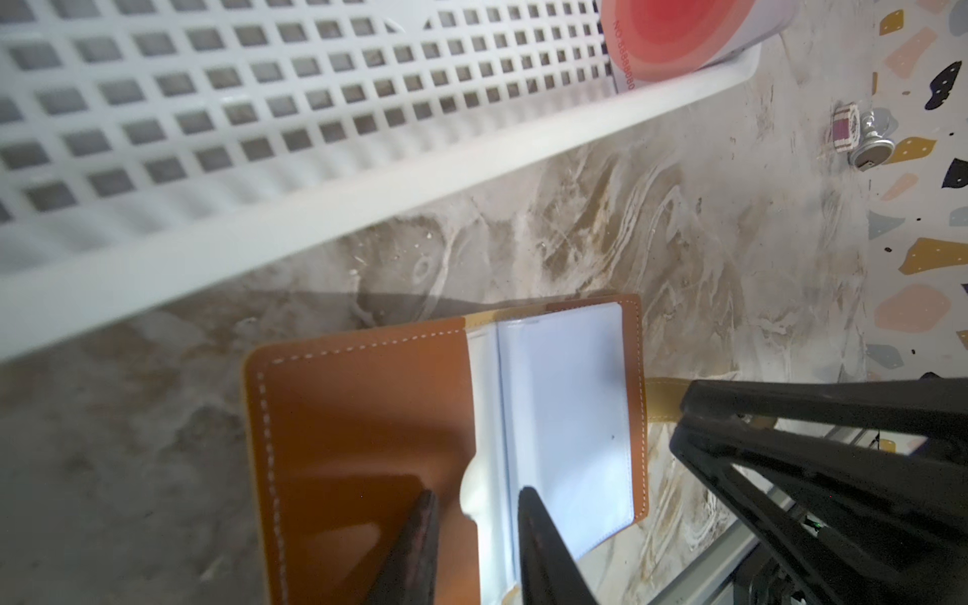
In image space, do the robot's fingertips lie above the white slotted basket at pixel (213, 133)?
no
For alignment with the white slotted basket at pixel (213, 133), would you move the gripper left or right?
left
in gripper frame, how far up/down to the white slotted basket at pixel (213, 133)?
3.5 inches up
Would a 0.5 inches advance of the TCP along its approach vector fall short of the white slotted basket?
yes
